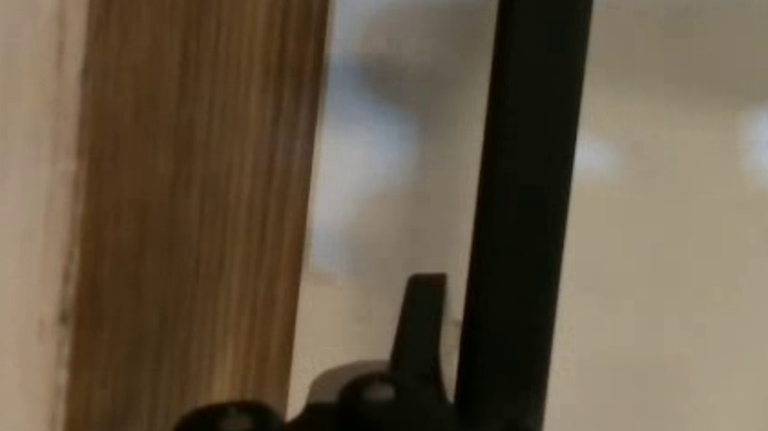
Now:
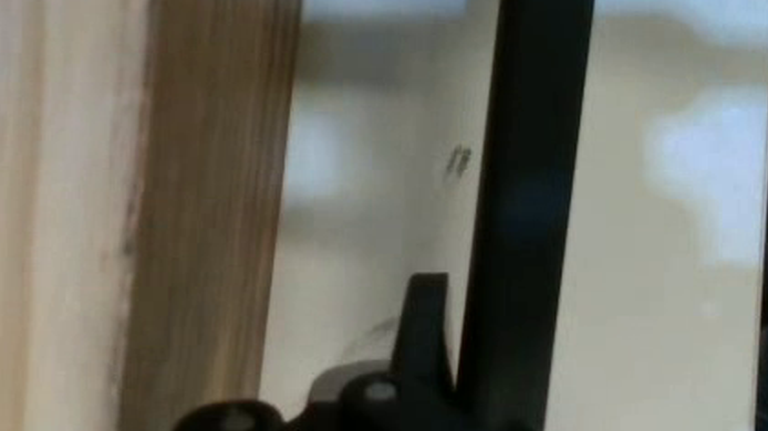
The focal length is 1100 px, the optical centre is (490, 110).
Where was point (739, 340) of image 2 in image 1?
out of view
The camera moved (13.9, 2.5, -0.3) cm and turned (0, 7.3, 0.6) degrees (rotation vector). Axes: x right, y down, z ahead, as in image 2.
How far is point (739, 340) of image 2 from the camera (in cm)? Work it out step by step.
Same point in image 1: out of view, so can't triangulate
Depth by eye ≈ 24.6 cm
